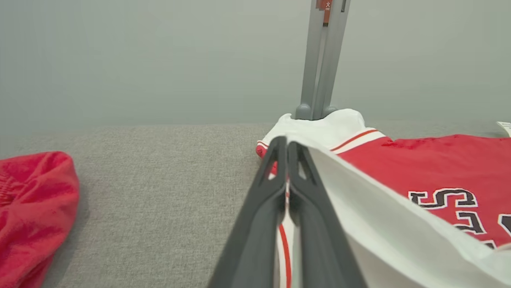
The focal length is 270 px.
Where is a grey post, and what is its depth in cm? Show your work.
Location: (325, 30)
Edges: (308, 27), (344, 31)
Apparent span = sqrt((344 - 308)**2 + (31 - 27)**2) = 36 px
True span ~ 8.0 cm
Distance from the camera = focal length * true span / apparent span = 270 * 8.0 / 36 = 60.0 cm
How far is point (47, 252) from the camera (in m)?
0.164
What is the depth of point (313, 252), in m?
0.065
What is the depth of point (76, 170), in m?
0.266
